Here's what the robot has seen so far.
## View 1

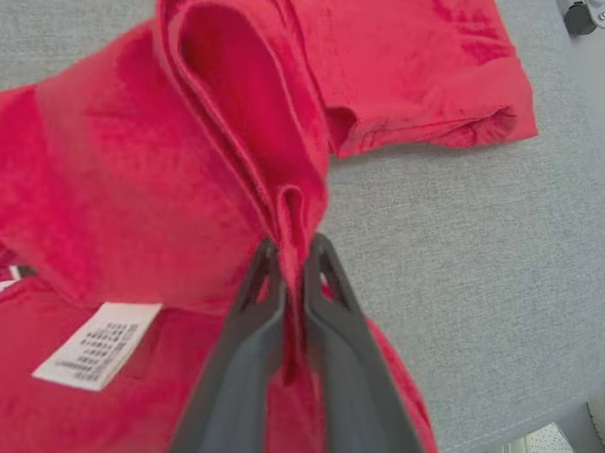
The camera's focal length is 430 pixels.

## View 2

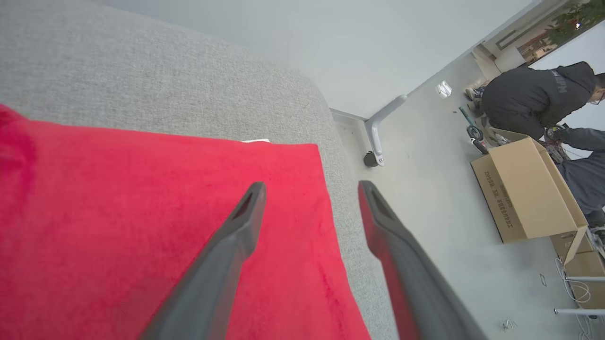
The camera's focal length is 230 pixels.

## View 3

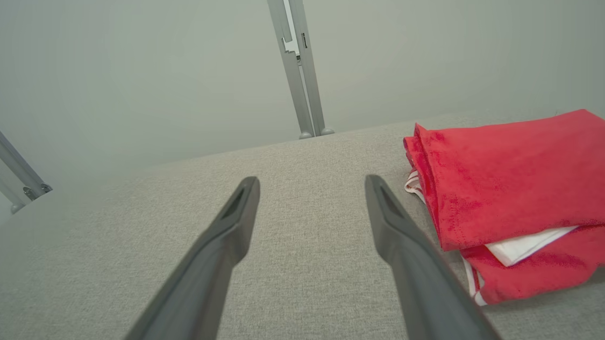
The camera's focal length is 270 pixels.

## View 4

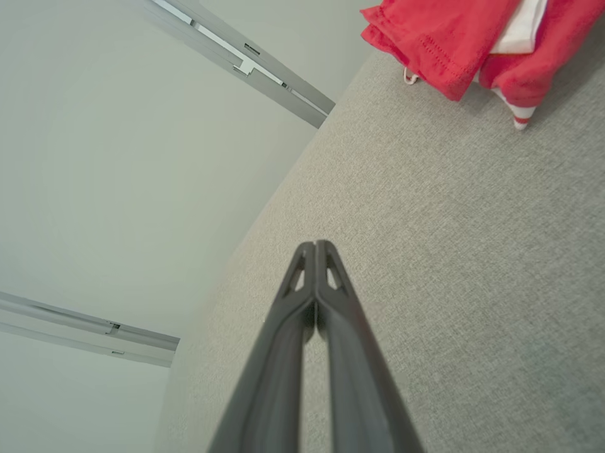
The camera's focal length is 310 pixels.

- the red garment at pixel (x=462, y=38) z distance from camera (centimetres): 18.2
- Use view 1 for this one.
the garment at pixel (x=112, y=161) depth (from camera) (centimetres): 12.3
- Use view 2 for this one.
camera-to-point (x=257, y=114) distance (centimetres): 25.7
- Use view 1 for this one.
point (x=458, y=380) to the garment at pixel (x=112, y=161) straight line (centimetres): 21.2
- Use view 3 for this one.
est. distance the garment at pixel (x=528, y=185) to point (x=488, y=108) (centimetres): 27.5
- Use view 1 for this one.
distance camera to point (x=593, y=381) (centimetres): 27.5
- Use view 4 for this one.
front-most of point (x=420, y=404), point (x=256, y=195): point (x=420, y=404)
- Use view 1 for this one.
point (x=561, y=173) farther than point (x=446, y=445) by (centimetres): 4.5
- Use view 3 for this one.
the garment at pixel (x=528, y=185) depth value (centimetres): 21.3
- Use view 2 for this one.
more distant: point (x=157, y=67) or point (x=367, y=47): point (x=367, y=47)
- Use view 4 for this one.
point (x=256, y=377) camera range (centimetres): 6.0
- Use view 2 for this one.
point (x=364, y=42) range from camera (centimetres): 63.8
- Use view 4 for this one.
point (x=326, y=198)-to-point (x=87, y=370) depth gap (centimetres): 61.4
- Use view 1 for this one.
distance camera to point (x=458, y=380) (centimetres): 24.3
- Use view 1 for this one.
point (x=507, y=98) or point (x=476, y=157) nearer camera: point (x=507, y=98)
